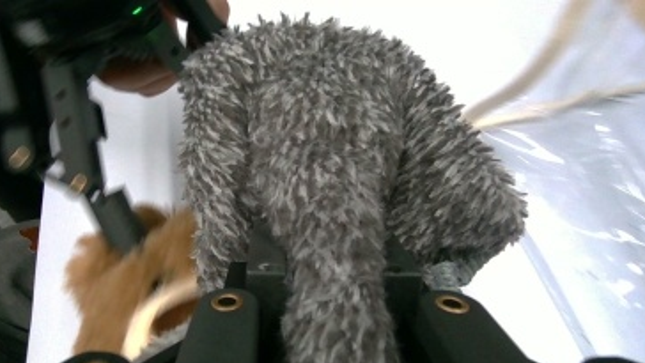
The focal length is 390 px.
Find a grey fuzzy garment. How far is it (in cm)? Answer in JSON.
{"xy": [328, 167], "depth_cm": 7.8}
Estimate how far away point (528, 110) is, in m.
0.29
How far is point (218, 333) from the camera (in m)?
0.06
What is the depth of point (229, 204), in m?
0.09
